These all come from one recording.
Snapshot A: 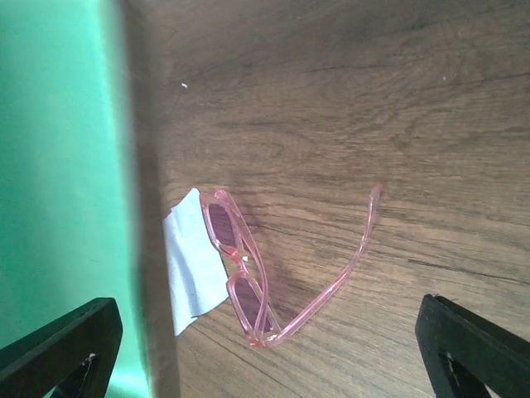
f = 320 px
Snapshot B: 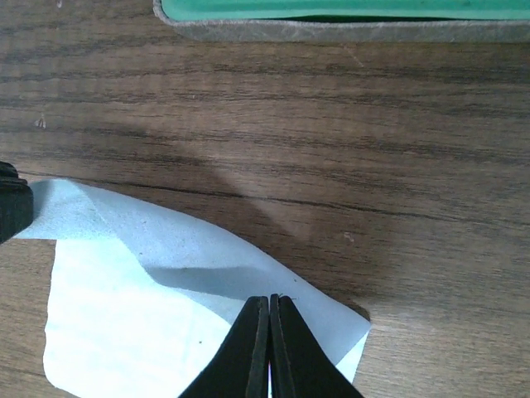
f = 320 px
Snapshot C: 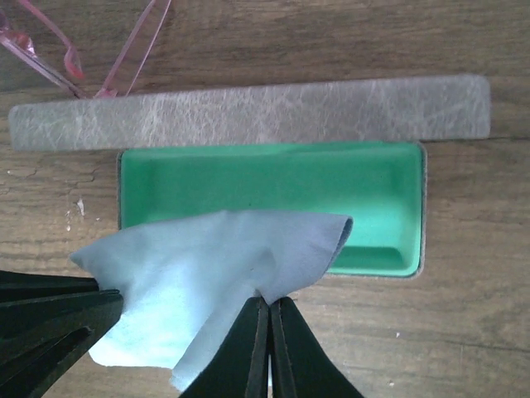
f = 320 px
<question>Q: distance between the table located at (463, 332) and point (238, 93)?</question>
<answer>0.163 m</answer>
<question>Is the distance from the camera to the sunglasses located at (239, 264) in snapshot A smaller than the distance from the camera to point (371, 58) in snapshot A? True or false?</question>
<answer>false</answer>
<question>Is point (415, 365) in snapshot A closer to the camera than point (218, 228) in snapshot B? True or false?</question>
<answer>false</answer>
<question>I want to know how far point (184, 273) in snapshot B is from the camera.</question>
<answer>0.101 m</answer>
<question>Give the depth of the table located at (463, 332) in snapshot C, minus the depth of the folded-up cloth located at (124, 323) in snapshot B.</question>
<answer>0.024 m</answer>
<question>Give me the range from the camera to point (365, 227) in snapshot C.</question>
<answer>0.169 m</answer>
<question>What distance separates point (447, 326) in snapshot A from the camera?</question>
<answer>0.084 m</answer>
